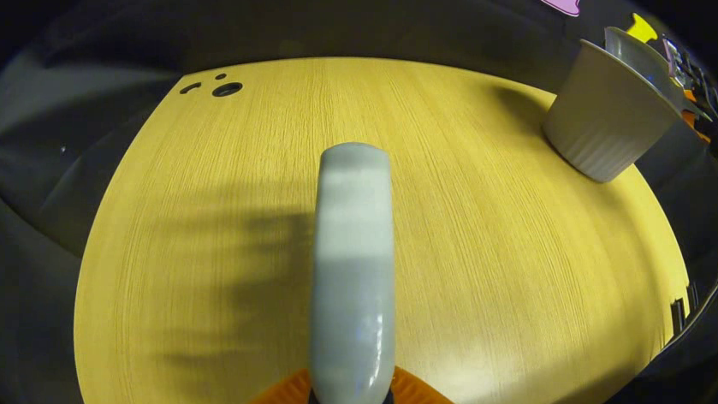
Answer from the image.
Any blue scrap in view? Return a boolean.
False
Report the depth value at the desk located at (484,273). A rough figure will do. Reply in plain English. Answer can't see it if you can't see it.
239 mm from the camera.
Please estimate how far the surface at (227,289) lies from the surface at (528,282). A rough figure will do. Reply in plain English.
It's about 296 mm.
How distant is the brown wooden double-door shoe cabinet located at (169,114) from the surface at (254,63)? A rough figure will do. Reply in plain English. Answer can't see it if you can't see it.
can't see it
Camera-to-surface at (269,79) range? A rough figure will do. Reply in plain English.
Around 461 mm.
